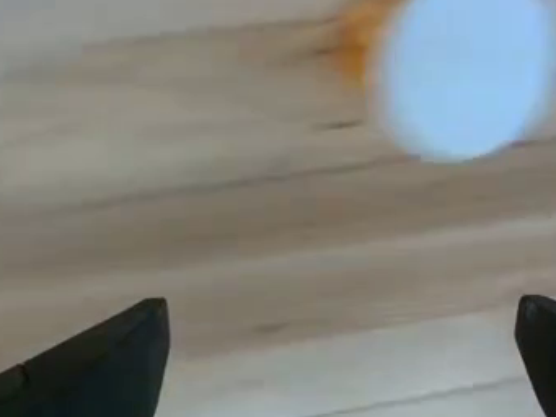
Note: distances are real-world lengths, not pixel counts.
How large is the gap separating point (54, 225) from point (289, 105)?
9.6 cm

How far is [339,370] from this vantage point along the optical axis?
0.779 feet

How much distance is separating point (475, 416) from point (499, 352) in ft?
0.130

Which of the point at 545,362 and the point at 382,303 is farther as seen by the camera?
the point at 382,303

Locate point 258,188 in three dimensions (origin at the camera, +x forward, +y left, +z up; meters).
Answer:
(0.199, 0.007, 0.007)

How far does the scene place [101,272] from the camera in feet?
0.668

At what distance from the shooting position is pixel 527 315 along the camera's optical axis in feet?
0.332

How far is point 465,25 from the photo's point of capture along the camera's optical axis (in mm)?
120

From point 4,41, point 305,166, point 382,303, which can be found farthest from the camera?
point 382,303

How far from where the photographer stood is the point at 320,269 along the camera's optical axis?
0.708 ft

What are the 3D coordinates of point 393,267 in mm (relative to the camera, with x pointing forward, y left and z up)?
(220, -49, -25)

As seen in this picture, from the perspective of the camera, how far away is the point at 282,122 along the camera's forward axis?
19.1 cm

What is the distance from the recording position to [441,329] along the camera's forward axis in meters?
0.236

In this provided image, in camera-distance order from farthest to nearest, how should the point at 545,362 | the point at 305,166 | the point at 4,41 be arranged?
1. the point at 305,166
2. the point at 4,41
3. the point at 545,362

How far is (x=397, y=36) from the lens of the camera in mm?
119

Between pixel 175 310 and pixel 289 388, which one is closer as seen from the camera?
pixel 175 310

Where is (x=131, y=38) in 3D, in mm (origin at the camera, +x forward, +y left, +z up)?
(174, 47, 55)

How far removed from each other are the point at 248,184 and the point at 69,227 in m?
0.067

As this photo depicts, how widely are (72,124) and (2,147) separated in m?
0.025

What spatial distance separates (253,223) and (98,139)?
0.063 meters

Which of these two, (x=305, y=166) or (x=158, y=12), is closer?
(x=158, y=12)

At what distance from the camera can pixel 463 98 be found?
0.416 ft

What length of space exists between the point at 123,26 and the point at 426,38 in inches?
3.95
